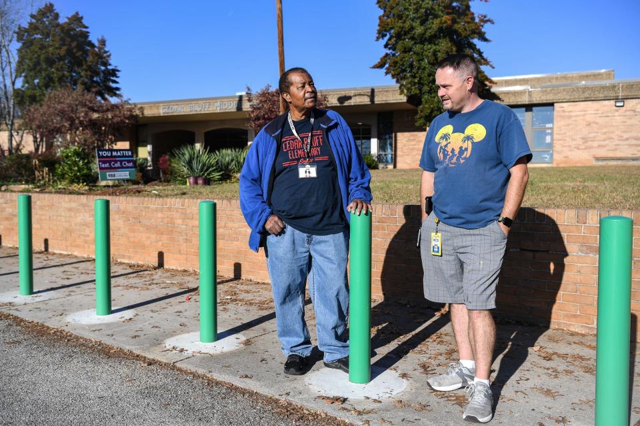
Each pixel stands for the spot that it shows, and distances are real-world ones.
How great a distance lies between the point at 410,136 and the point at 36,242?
768 inches

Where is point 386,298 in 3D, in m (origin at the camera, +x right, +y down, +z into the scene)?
(0.71, 0.92, 5.91)

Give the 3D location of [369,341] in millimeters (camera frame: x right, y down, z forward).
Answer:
(324, 841, 3588)

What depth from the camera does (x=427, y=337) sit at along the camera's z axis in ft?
15.3

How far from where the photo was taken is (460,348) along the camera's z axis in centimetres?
355

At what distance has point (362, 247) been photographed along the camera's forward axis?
352 cm

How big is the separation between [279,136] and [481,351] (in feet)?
6.33

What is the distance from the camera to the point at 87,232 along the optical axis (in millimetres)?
9391

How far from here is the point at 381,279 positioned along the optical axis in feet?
19.5

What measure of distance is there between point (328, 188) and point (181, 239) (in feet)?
15.5

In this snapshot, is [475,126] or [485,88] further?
[485,88]

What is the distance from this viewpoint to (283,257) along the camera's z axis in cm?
379

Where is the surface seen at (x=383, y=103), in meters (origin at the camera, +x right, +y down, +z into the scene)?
(2.85, -4.96, 24.91)

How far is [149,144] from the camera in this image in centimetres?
3288

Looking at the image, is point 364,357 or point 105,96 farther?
point 105,96

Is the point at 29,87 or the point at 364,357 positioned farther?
the point at 29,87

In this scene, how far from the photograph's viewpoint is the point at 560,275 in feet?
15.7

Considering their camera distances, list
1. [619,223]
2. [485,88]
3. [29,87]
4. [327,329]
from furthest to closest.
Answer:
[29,87] > [485,88] > [327,329] > [619,223]

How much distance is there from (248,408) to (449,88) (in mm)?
2249

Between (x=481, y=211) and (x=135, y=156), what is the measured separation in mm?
29786

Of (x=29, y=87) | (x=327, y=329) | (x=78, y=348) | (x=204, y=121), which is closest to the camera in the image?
(x=327, y=329)

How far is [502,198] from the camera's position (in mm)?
3199

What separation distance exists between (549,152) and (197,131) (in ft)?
62.2
